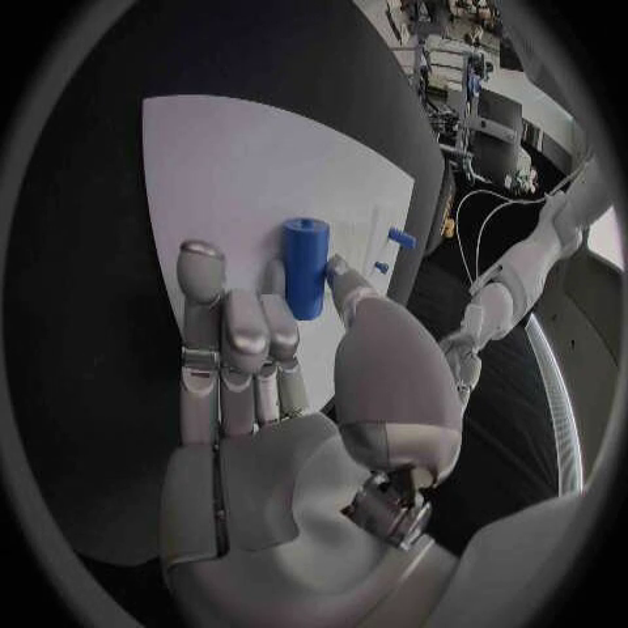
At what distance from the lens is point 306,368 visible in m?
0.240

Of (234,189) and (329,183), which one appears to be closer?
(234,189)

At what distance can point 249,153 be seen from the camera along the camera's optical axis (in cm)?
8.8

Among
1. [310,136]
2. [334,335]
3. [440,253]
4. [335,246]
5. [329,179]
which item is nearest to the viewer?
[310,136]

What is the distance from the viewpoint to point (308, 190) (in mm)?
128

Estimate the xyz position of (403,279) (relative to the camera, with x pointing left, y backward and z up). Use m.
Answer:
(-0.285, -0.481, 0.081)

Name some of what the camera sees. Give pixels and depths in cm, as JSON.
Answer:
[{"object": "board", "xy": [249, 172], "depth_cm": 9.3}, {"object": "cylinder", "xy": [302, 266], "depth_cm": 12.6}]

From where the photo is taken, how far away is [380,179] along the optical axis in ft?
0.611

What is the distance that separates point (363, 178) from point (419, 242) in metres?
0.428

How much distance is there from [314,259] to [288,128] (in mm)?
78

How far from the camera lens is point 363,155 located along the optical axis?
0.495 feet

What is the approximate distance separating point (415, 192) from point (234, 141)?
0.373m

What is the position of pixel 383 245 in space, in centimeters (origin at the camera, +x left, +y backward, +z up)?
(-12.2, -26.1, 8.8)

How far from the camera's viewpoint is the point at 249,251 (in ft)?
0.384

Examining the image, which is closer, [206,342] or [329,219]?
[206,342]

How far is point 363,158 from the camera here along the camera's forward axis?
15.3cm

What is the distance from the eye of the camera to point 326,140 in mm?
118

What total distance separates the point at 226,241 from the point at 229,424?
0.289ft
